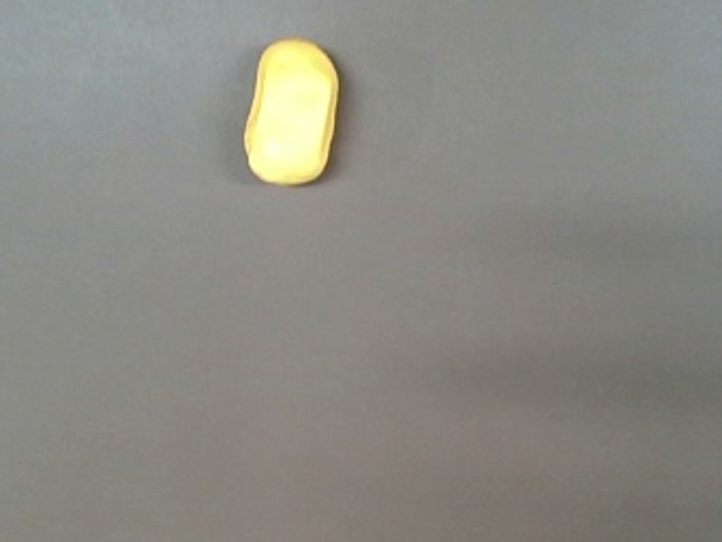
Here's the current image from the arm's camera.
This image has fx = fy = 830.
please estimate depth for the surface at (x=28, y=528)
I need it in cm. 65.1 centimeters
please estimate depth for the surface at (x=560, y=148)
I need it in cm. 58.8 centimeters
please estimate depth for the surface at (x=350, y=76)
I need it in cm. 58.6 centimeters
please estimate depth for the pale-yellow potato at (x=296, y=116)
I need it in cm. 54.4 centimeters
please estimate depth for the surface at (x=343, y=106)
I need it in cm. 58.9 centimeters
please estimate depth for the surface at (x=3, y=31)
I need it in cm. 58.7 centimeters
